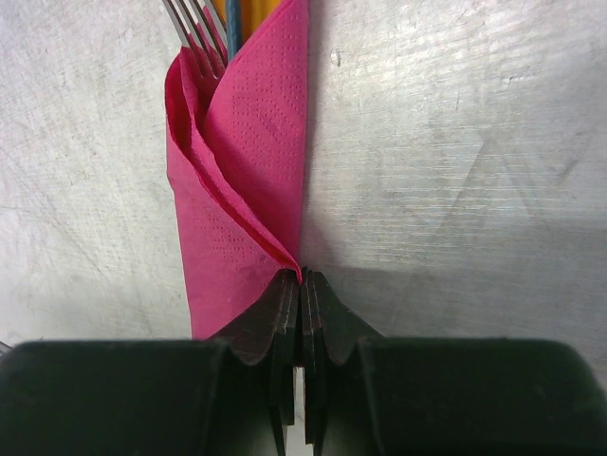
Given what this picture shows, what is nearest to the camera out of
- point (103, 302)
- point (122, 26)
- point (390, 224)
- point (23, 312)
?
point (390, 224)

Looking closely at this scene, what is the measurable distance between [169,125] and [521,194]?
11.9 cm

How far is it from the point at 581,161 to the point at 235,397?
0.325 ft

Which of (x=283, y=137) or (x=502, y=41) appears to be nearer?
(x=502, y=41)

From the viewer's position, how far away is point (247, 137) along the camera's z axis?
13.3 cm

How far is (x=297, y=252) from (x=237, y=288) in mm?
33

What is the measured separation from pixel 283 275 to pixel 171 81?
8.5 centimetres

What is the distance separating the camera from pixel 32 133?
0.257 metres

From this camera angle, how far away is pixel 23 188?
0.294m

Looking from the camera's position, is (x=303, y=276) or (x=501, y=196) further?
(x=303, y=276)

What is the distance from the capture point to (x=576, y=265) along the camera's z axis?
0.326 feet

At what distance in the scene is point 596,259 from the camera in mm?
97

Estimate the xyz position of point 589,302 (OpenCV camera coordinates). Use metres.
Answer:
(0.078, 0.021, 0.100)

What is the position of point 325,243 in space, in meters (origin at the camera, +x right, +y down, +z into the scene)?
(0.009, 0.006, 0.144)

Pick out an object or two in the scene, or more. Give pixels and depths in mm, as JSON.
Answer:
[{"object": "fork", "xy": [194, 24], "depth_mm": 144}, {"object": "paper napkin", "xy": [242, 171], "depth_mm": 138}]

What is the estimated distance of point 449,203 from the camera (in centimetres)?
11.4

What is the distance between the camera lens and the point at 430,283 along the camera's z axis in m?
0.125

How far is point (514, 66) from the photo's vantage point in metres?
0.094
